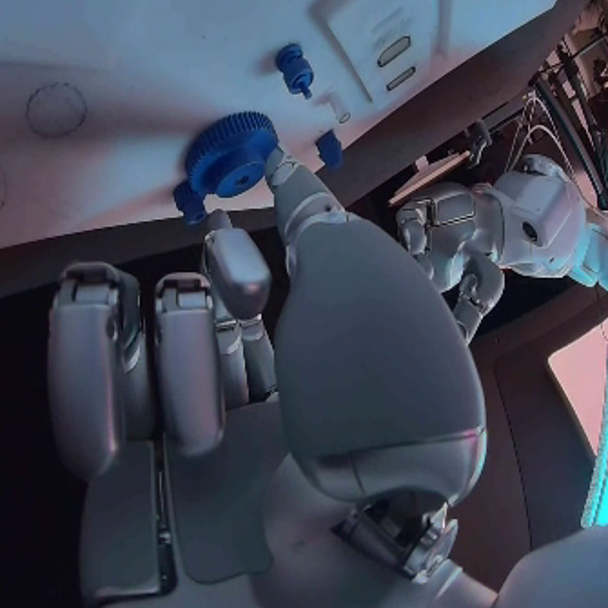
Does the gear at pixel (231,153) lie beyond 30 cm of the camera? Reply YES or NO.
NO.
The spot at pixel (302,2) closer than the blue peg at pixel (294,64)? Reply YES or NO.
YES.
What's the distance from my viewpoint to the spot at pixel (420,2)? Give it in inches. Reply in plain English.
The distance from the camera to the spot at pixel (420,2) is 3.0 in.
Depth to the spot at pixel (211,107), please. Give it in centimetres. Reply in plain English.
The spot at pixel (211,107) has a depth from the camera of 9.5 cm.
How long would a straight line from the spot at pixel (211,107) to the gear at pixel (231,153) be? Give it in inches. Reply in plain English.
The spot at pixel (211,107) and the gear at pixel (231,153) are 1.0 in apart.
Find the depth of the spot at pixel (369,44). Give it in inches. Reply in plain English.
Along the camera's viewing axis, the spot at pixel (369,44) is 3.6 in out.
